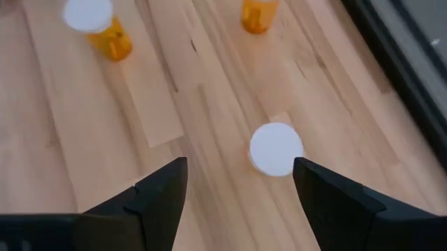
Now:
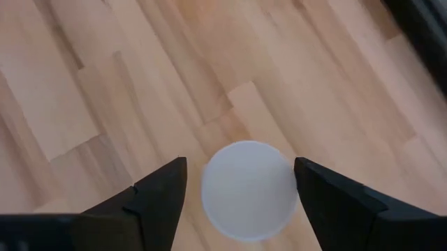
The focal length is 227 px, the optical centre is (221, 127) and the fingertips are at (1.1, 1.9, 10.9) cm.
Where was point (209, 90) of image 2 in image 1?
[256, 114]
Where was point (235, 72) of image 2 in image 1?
[274, 103]
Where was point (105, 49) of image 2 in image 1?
[192, 82]
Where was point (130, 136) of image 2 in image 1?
[203, 138]
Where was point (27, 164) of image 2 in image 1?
[137, 147]
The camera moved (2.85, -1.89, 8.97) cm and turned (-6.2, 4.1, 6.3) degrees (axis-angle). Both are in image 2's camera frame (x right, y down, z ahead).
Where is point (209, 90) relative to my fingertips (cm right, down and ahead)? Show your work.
Same point in image 1: (256, 114)
Lens distortion: small
Without the rotation = (256, 114) rotated by (6.2, -4.1, -6.3) degrees = (237, 86)
Shift in x = 237 - 209 = 28 px
Pixels from centre = 237 - 221 = 16 px
Depth = (focal length * move right - pixels from centre * move ahead) / shift = (227 * 2.85 - 16 * 8.97) / 28 = (646.95 - 143.52) / 28 = 503.43 / 28 = 18.0 cm
Right of the camera = (x - centre x) * depth / focal length = (209 - 221) * 18.0 / 227 = -1.0 cm
Down from the camera = (y - centre y) * depth / focal length = (90 - 127) * 18.0 / 227 = -2.9 cm
Offset = (right, down, depth) - fingertips = (-1.0, -2.9, 18.0) - (1.1, 1.9, 10.9) = (-2.1, -4.8, 7.1) cm
Would closing now pinch that exact spot? no
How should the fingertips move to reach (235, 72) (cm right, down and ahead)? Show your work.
Same point in image 1: (274, 103)
Lens distortion: small
Without the rotation = (274, 103) rotated by (6.2, -4.1, -6.3) degrees = (254, 73)
Shift in x = 254 - 235 = 19 px
Pixels from centre = 254 - 221 = 33 px
Depth = (focal length * move right - pixels from centre * move ahead) / shift = (227 * 2.85 - 33 * 8.97) / 19 = (646.95 - 296.01) / 19 = 350.94 / 19 = 18.5 cm
Right of the camera = (x - centre x) * depth / focal length = (235 - 221) * 18.5 / 227 = 1.1 cm
Down from the camera = (y - centre y) * depth / focal length = (72 - 127) * 18.5 / 227 = -4.5 cm
Offset = (right, down, depth) - fingertips = (1.1, -4.5, 18.5) - (1.1, 1.9, 10.9) = (0.0, -6.4, 7.6) cm
Would closing now pinch that exact spot? no
